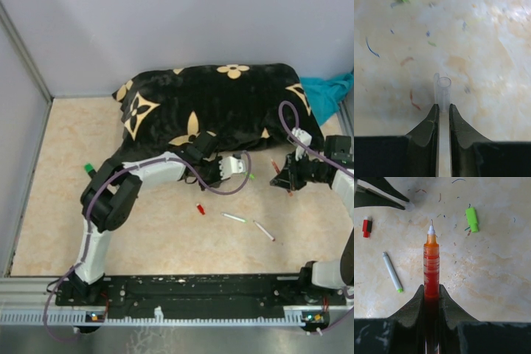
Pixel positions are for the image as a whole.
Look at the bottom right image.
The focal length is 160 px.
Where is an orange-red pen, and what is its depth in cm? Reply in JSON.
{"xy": [431, 260], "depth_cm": 9.3}
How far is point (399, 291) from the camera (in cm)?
27.9
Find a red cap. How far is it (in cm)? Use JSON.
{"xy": [366, 226], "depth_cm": 30.7}
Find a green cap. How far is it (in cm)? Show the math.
Position in the image: (472, 219)
Edge pixels: (469, 207), (474, 232)
Apparent span = √((474 - 469)² + (232 - 207)²) = 25 px
True span ≈ 3.7 cm
Depth = focal length · true span / apparent span = 160 · 3.7 / 25 = 23.7 cm
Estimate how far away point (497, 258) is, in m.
0.223
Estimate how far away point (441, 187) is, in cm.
25.9
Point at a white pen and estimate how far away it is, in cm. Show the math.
Position in the image: (391, 272)
Edge pixels: (383, 251), (400, 292)
Apparent span = √((400 - 383)² + (292 - 251)²) = 44 px
True span ≈ 8.2 cm
Depth = focal length · true span / apparent span = 160 · 8.2 / 44 = 29.8 cm
